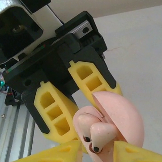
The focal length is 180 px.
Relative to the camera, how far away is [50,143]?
360 millimetres

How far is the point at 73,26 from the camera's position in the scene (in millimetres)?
157

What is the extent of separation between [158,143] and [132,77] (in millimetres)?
170

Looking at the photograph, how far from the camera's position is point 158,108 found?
355 mm

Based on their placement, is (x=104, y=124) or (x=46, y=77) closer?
(x=104, y=124)

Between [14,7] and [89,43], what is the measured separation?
88mm

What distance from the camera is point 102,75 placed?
12.9 centimetres

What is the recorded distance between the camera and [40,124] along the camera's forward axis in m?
0.133

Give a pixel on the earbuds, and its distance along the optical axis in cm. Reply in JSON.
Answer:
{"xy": [103, 135], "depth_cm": 9.7}

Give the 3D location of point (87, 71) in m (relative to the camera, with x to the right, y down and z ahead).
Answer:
(0.005, -0.008, 0.139)

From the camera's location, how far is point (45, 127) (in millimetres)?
131

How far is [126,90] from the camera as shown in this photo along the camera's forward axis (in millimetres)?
404

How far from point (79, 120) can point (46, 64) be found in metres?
0.063

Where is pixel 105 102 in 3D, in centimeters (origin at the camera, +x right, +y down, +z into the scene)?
(1.5, 1.3, 10.3)

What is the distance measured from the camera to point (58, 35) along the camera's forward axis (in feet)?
0.522

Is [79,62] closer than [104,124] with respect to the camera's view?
No

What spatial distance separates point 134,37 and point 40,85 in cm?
45.3

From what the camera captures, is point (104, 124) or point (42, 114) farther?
point (42, 114)
